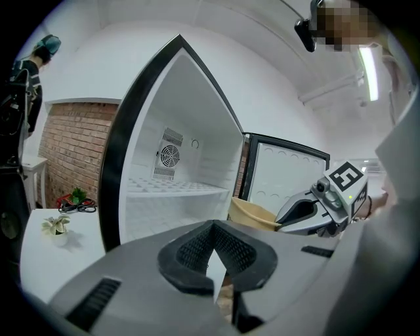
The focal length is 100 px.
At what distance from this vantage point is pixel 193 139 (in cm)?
44.7

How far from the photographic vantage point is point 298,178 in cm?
33.2

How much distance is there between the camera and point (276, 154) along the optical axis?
0.366 m

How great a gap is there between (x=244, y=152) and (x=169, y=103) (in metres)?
0.326

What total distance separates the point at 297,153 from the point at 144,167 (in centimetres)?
59.1

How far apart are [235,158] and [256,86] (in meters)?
1.199

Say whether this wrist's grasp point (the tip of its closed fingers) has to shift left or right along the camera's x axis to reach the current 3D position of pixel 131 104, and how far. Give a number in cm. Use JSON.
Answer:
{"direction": "left", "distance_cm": 9.1}

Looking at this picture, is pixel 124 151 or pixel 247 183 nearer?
pixel 124 151

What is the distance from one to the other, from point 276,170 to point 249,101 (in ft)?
3.032

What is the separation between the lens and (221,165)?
43.7 cm

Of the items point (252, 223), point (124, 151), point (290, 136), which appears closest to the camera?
point (124, 151)

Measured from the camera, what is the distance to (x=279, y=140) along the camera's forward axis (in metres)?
0.360

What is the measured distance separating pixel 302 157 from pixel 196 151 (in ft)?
1.586

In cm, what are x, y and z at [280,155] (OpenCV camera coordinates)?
(28.9, -5.3, 36.1)

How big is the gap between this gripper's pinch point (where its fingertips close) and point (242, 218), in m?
0.106

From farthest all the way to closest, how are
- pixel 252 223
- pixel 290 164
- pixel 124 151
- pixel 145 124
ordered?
pixel 290 164
pixel 145 124
pixel 252 223
pixel 124 151

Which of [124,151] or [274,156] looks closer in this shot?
[124,151]

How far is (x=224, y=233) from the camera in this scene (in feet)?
0.284

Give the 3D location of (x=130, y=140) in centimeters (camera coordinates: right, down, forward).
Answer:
(-8.4, -3.0, 8.5)

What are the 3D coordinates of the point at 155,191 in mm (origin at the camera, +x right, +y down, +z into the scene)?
(-87, 37, 141)

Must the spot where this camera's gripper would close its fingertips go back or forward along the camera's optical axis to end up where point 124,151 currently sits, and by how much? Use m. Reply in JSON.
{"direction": "back", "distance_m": 0.029}

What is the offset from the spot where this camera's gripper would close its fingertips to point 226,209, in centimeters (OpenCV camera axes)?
(5.8, 11.9, 28.4)

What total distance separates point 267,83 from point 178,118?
5.043 feet

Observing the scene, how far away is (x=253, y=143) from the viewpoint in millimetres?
381

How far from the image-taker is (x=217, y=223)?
104 millimetres

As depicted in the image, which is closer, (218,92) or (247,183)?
(218,92)

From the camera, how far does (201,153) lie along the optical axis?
50.1cm
